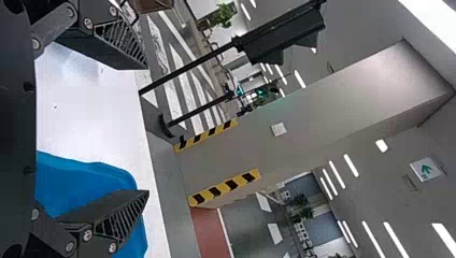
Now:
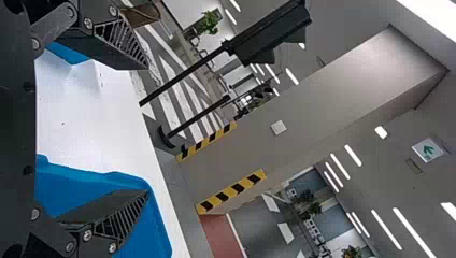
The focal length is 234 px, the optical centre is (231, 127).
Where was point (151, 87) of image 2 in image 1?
[157, 74]
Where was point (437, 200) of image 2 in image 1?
[428, 219]
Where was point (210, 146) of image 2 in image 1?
[208, 140]
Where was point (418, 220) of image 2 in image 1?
[407, 237]
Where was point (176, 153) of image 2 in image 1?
[174, 143]
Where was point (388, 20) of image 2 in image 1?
[402, 34]
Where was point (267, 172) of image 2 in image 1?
[262, 172]
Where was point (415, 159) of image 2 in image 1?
[412, 177]
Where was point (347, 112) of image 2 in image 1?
[349, 122]
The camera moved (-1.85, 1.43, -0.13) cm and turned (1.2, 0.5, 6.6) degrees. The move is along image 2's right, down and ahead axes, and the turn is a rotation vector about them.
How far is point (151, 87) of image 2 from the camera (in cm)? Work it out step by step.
Match in image 1: (157, 74)
Lens distortion: small
Without the rotation = (157, 74) rotated by (-1.2, -0.5, -6.6) degrees = (150, 88)
Parallax in x = 150 - 151 = -1 px, too small to triangulate
Estimated depth ~ 341.8 cm
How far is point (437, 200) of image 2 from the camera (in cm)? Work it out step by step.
Match in image 1: (428, 219)
Lens distortion: small
Without the rotation = (428, 219) rotated by (-1.2, -0.5, -6.6) degrees = (435, 201)
Parallax in x = 435 - 437 = -2 px, too small to triangulate
Estimated depth ~ 353.0 cm
